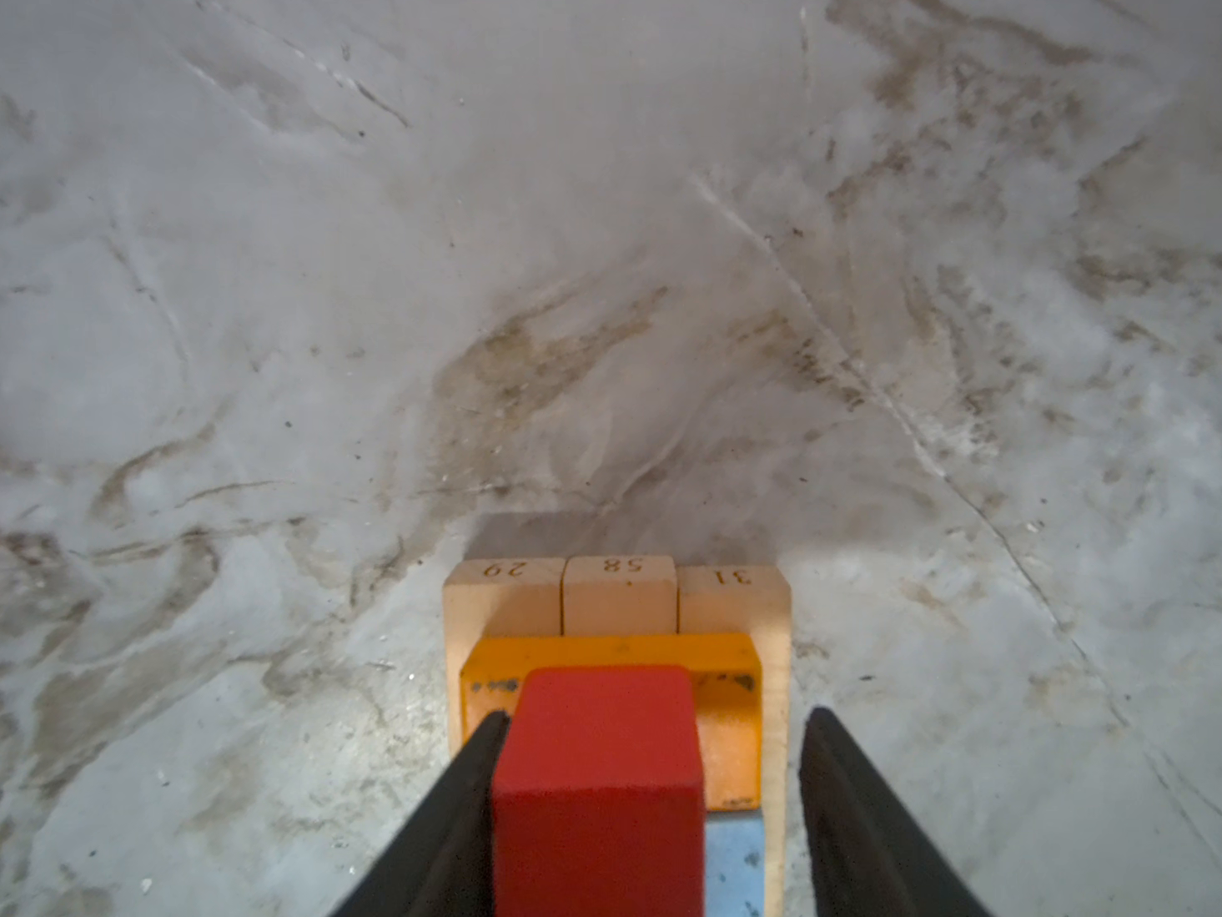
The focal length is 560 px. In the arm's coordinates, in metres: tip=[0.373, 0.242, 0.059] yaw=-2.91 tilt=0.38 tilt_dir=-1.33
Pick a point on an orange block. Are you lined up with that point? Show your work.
Orange block: at (719, 659)
Going straight down, the gripper lands at: (654, 742)
Error right in the image: about 0.013 m
Error up in the image: about 0.005 m
Image right, in the arm's axes = (cos(yaw), sin(yaw)) = (cos(-2.91), sin(-2.91)) = (-0.973, -0.230)
Image up, in the arm's axes = (-sin(yaw), cos(yaw)) = (0.230, -0.973)
Move = error right * image right + error up * image up = 0.013 * (-0.973, -0.230) + 0.005 * (0.230, -0.973) = (-0.011, -0.008) m
Target = tip + move = (0.373, 0.242) + (-0.011, -0.008) = (0.362, 0.234) m
Length of the move = sqrt((-0.011)^2 + (-0.008)^2) = 0.014 m
Lined up (within 0.02 m)? 0.014 < 0.02, so yes
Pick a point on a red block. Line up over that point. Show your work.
Red block: at (597, 773)
Going straight down, the gripper lands at: (654, 742)
Error right in the image: about -0.008 m
Error up in the image: about 0.006 m, ignoring height (the point only appears below the landing spot because of the viewpoint)
Image right, in the arm's axes = (cos(yaw), sin(yaw)) = (cos(-2.91), sin(-2.91)) = (-0.973, -0.230)
Image up, in the arm's axes = (-sin(yaw), cos(yaw)) = (0.230, -0.973)
Move = error right * image right + error up * image up = -0.008 * (-0.973, -0.230) + 0.006 * (0.230, -0.973) = (0.009, -0.004) m
Target = tip + move = (0.373, 0.242) + (0.009, -0.004) = (0.382, 0.238) m
Length of the move = sqrt(0.009^2 + (-0.004)^2) = 0.010 m
Lined up already (within 0.02 m)? 0.010 < 0.02, so yes
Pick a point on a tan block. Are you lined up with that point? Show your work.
Tan block: at (619, 593)
Going straight down, the gripper lands at: (654, 742)
Error right in the image: about -0.008 m
Error up in the image: about 0.013 m
Image right, in the arm's axes = (cos(yaw), sin(yaw)) = (cos(-2.91), sin(-2.91)) = (-0.973, -0.230)
Image up, in the arm's axes = (-sin(yaw), cos(yaw)) = (0.230, -0.973)
Move = error right * image right + error up * image up = -0.008 * (-0.973, -0.230) + 0.013 * (0.230, -0.973) = (0.011, -0.011) m
Target = tip + move = (0.373, 0.242) + (0.011, -0.011) = (0.384, 0.231) m
Length of the move = sqrt(0.011^2 + (-0.011)^2) = 0.016 m
Lined up (within 0.02 m)? 0.016 < 0.02, so yes
